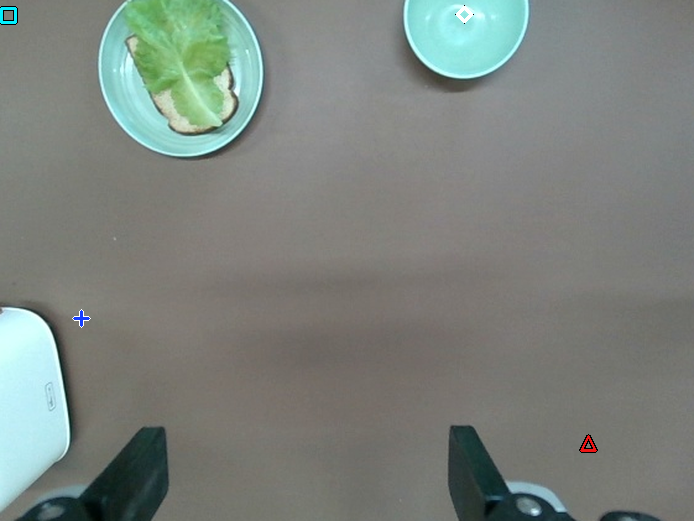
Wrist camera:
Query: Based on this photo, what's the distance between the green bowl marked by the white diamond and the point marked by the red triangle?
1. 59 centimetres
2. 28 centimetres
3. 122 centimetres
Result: 1.
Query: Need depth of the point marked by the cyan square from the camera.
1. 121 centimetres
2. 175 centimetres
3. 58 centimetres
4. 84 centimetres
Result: 3.
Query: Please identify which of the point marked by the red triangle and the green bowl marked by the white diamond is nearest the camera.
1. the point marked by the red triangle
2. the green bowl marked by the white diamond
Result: 2.
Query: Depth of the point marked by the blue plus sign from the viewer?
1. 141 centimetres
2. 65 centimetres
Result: 2.
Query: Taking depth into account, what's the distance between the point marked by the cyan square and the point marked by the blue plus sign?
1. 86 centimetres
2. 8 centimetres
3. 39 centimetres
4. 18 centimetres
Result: 3.
